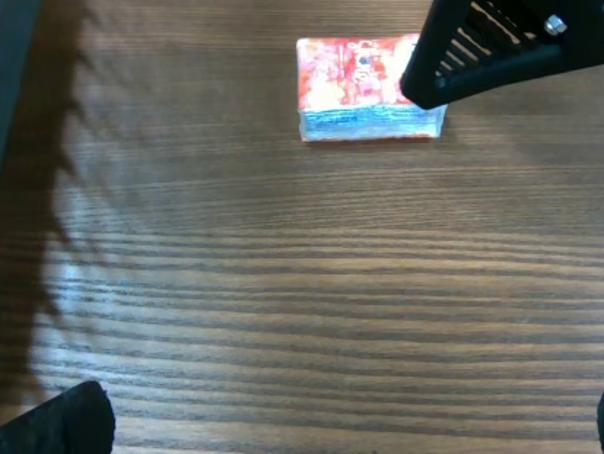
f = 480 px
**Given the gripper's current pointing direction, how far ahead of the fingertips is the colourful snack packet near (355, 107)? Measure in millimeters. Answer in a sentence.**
The forward distance from the fingertips along the approach axis to the colourful snack packet near (355, 107) is 168 millimetres.

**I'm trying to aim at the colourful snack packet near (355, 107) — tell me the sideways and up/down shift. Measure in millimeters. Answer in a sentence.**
In the wrist camera view, aligning the jaws with the colourful snack packet near (355, 107) takes a move of 2 millimetres left and 27 millimetres up.

